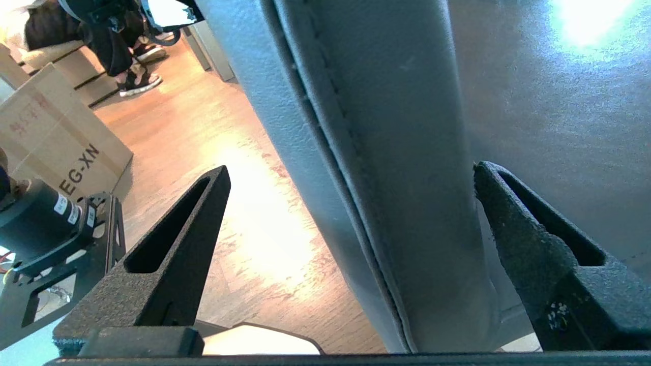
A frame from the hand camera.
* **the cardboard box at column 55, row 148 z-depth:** 1.1 m.
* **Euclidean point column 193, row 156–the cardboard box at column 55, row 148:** 0.5 m.
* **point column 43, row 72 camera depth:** 1.2 m.
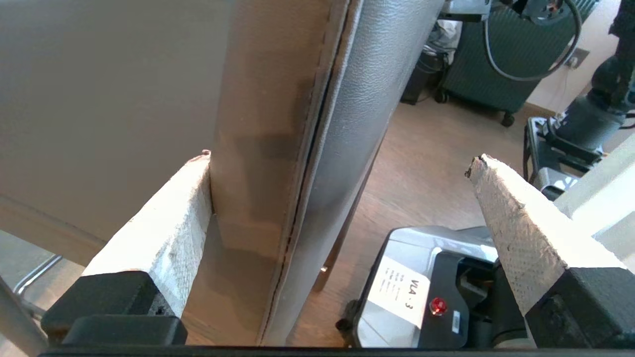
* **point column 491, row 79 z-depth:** 1.5 m.
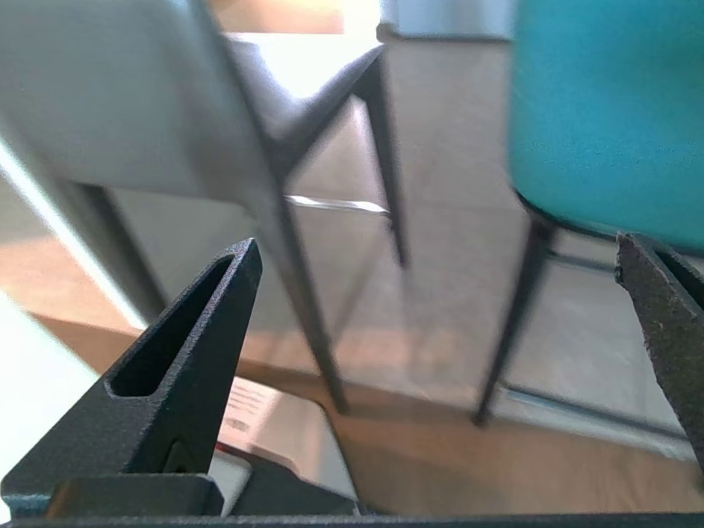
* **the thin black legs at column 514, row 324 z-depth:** 0.7 m.
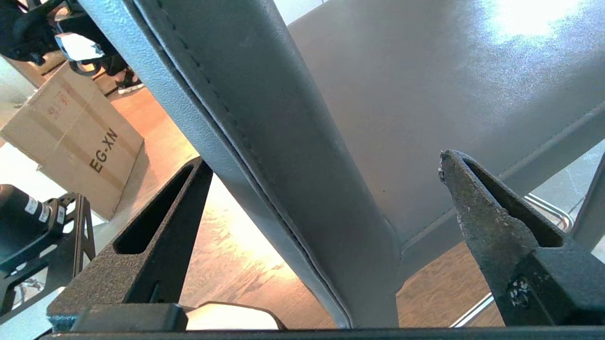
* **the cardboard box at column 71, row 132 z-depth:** 1.1 m.
